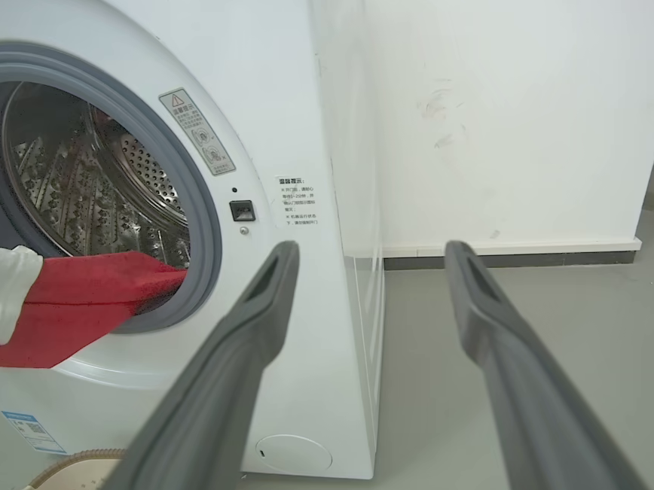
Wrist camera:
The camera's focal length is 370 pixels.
Of pixel (320, 278) and pixel (588, 360), the shallower in depth is pixel (320, 278).
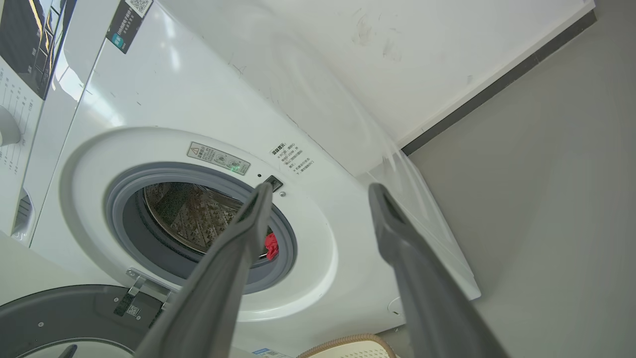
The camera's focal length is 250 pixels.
Of pixel (466, 265) and pixel (143, 120), the shallower in depth is pixel (143, 120).
